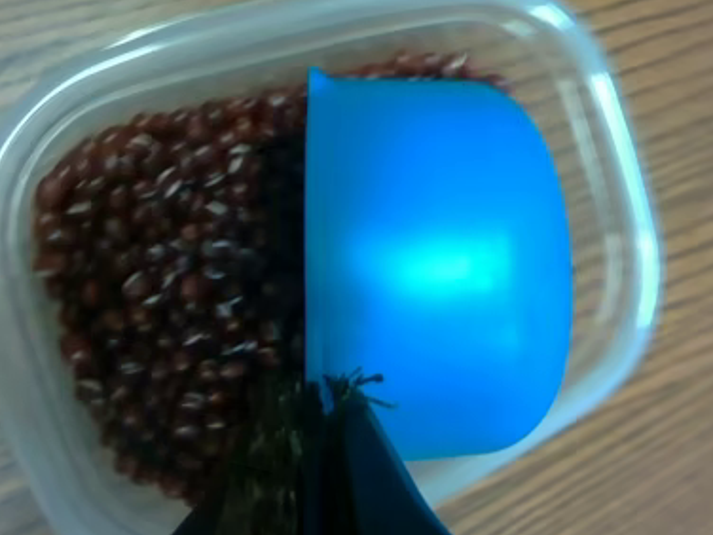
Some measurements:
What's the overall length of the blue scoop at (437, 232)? It's 0.074 m long.
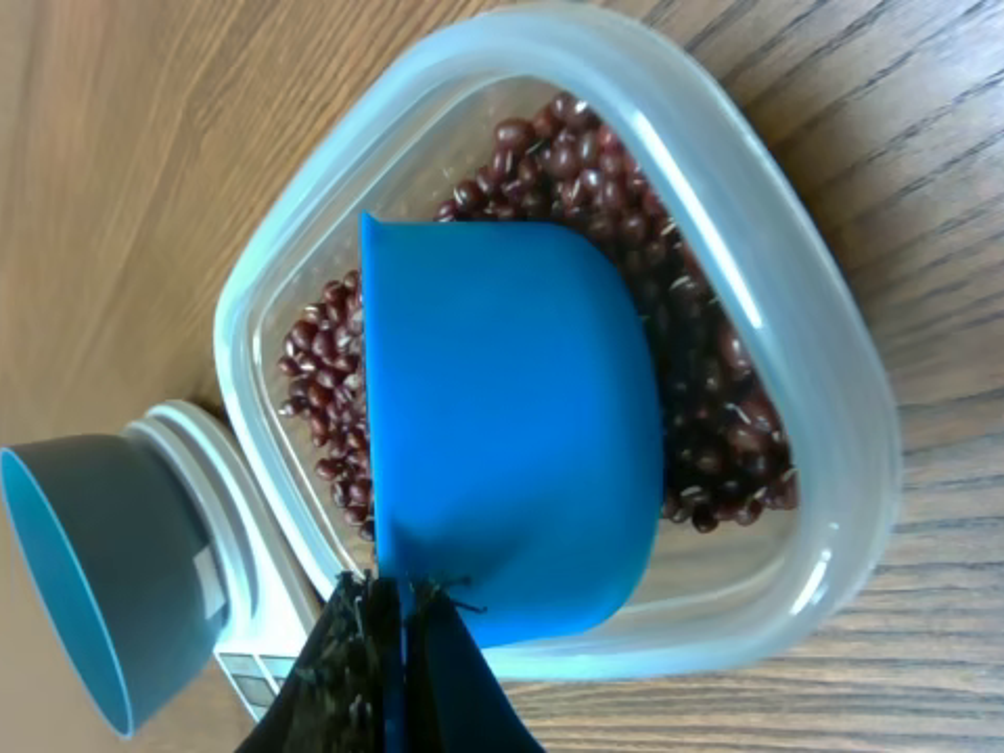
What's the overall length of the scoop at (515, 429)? It's 0.076 m long.
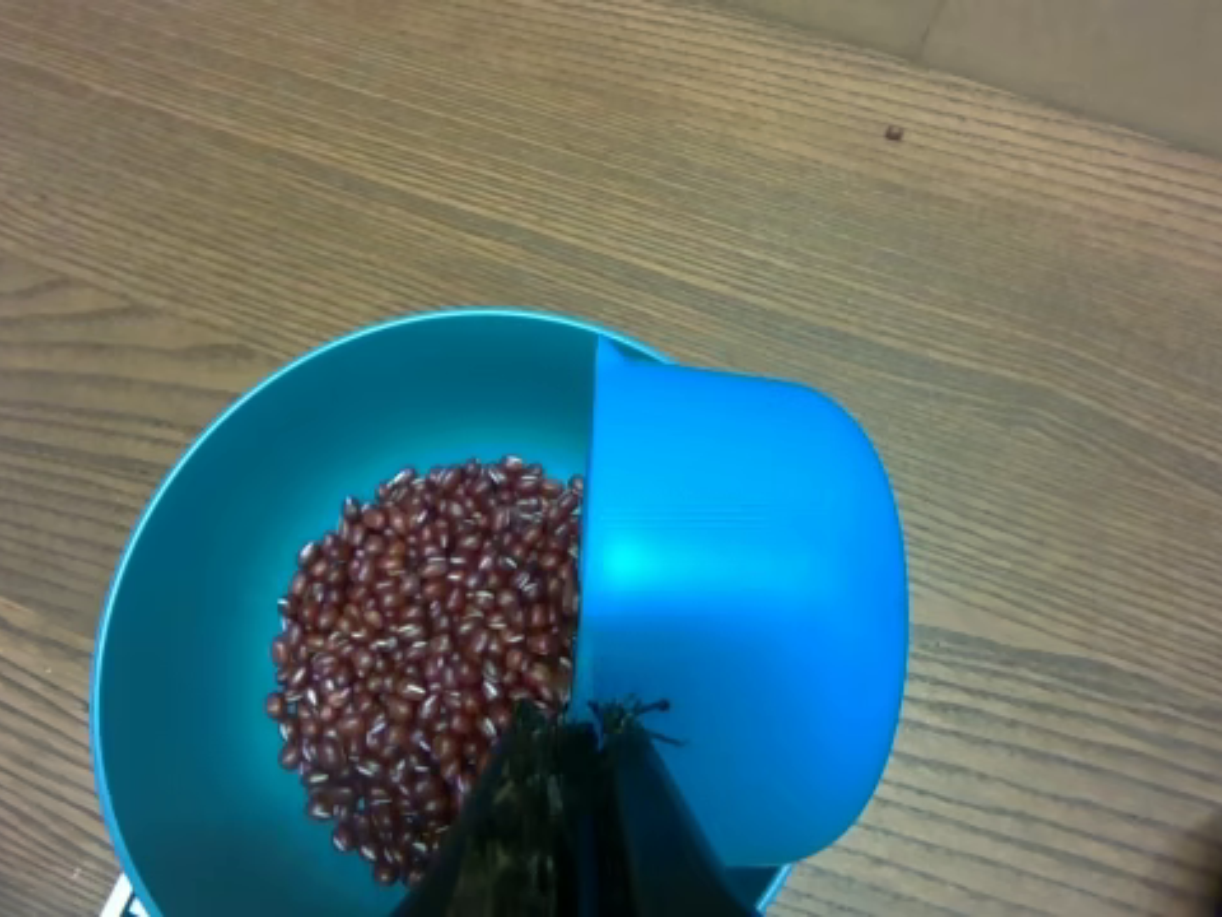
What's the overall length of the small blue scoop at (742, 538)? It's 0.070 m long.
